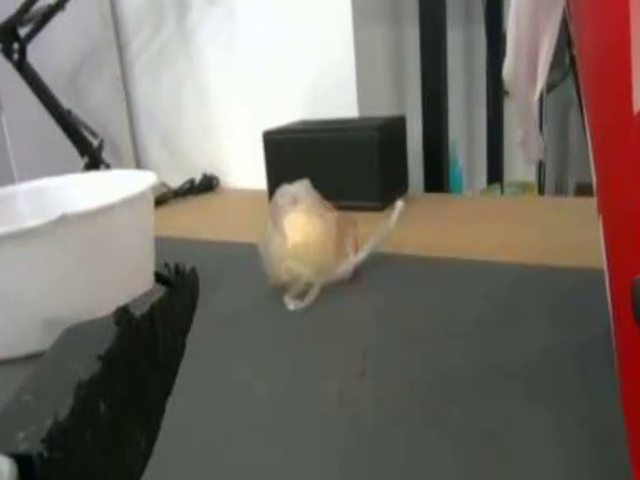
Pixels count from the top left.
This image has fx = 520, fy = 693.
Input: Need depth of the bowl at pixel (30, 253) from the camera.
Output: About 45.3 centimetres.
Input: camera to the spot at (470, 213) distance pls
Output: About 72.2 centimetres.
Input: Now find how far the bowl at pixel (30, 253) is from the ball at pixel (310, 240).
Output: About 24.2 centimetres.
